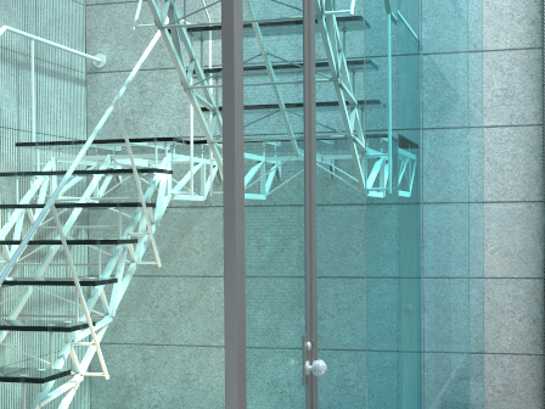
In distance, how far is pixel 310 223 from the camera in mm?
3133

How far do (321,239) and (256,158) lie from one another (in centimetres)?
78

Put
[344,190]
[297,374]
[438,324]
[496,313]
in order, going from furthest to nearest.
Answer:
[496,313] > [438,324] > [344,190] > [297,374]

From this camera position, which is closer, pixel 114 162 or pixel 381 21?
pixel 381 21

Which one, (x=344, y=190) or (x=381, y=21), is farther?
(x=381, y=21)

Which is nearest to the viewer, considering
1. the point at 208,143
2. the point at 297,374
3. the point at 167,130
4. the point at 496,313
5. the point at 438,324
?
the point at 297,374

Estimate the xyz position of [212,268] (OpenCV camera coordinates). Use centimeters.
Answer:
(-35, 37, 621)

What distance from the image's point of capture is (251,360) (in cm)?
250

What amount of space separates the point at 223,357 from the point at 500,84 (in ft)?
7.05

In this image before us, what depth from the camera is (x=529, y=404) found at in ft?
19.0

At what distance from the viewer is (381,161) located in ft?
13.4

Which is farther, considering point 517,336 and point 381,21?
point 517,336

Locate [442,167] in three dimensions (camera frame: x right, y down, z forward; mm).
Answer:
(622, -135, 4036)

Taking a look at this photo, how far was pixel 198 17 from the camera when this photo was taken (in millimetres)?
6249

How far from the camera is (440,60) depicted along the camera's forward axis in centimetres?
404

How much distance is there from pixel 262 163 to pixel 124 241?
198cm

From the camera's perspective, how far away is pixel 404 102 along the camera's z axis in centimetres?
407

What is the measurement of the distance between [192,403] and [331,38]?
329cm

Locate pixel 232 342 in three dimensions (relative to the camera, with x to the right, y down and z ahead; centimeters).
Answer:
(-9, 30, 235)

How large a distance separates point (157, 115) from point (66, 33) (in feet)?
2.30

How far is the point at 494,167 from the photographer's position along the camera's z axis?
5849 millimetres

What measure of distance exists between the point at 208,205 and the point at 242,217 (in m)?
3.83

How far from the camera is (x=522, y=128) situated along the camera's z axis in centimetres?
582
